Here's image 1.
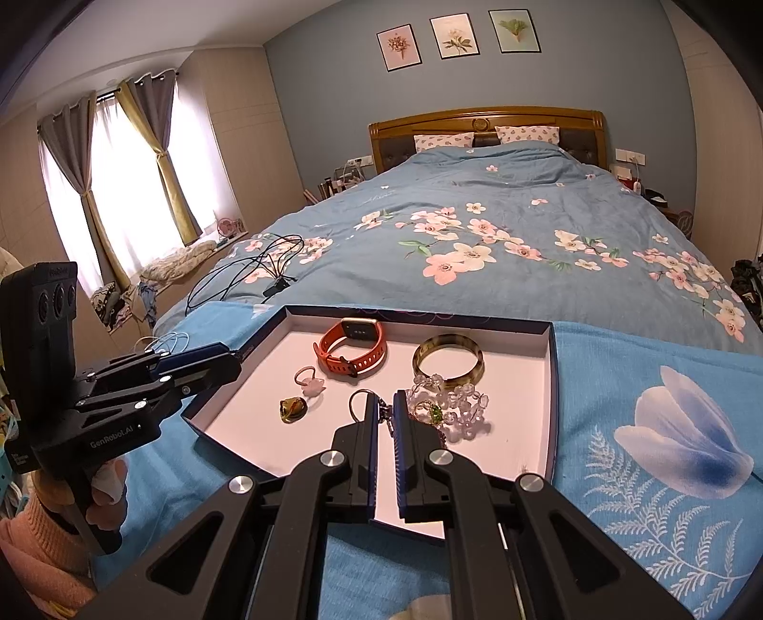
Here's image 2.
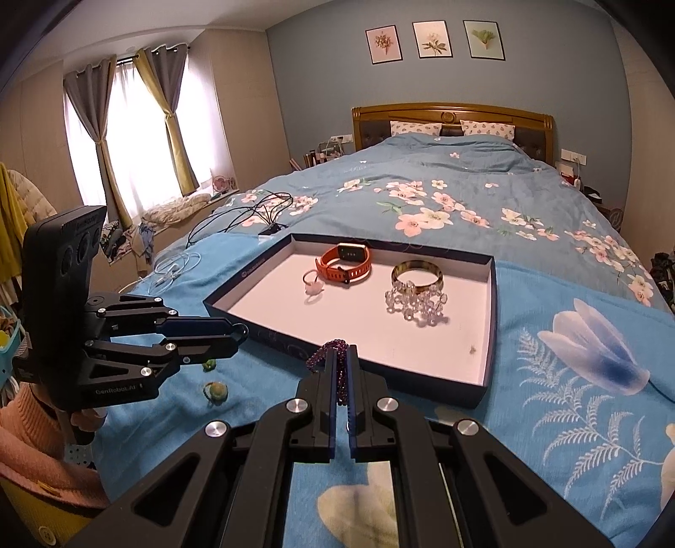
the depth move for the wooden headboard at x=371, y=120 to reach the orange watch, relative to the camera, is closer
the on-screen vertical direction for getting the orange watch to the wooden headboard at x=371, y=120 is up
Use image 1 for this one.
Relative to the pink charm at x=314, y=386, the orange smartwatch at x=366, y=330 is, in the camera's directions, 0.05 m right, 0.05 m up and 0.03 m forward.
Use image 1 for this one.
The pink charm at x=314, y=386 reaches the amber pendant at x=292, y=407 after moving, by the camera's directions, 0.02 m left, 0.02 m down and 0.02 m back.
